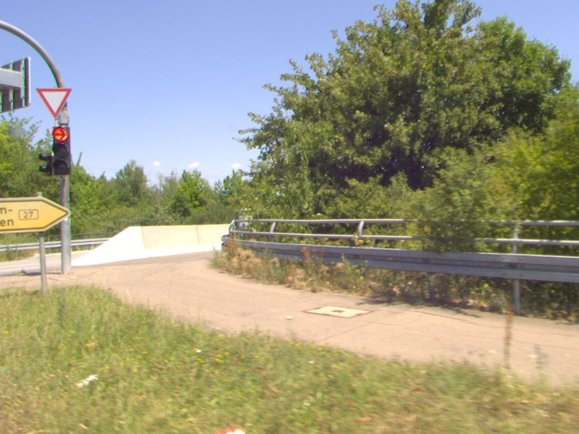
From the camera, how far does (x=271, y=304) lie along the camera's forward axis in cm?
778

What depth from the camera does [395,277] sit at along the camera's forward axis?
785cm

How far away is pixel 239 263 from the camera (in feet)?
36.9

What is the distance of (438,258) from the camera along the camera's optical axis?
7.44m

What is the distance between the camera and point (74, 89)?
46.1ft

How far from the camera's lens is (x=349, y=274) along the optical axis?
8505mm

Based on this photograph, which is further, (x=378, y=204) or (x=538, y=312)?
(x=378, y=204)

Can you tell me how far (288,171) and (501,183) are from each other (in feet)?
21.3

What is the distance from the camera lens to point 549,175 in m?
7.10

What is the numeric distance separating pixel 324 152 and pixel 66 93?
21.8 ft

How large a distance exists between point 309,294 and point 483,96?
6.83 m

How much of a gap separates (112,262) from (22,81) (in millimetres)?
11566

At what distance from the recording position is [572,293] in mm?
8364

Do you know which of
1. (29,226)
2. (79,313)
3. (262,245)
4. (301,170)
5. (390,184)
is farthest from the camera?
(301,170)

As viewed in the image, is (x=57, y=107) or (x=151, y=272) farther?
(x=57, y=107)

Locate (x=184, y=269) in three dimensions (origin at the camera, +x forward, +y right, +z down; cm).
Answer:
(1260, -233, 115)

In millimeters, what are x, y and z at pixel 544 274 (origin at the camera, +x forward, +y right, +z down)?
(6372, 3161, 687)

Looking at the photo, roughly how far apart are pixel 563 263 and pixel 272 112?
10003mm

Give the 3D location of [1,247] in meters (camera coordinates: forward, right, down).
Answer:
(31.07, -15.38, 1.56)

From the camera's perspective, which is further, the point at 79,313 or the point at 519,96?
the point at 519,96

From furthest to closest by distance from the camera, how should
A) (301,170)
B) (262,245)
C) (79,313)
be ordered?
1. (301,170)
2. (262,245)
3. (79,313)

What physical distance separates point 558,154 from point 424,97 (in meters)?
3.99

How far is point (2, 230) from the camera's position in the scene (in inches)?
345
